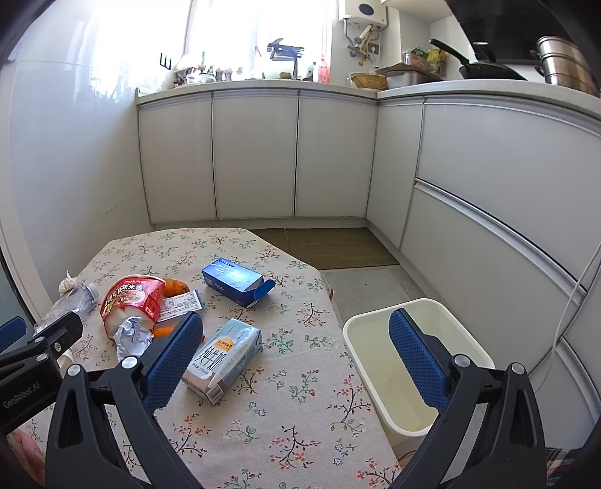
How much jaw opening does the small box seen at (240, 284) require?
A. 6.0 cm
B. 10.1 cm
A. 6.0 cm
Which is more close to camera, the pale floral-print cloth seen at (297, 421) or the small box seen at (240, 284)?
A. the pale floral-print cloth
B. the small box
A. the pale floral-print cloth
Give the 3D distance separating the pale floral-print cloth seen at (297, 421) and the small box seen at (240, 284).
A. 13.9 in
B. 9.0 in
B. 9.0 in
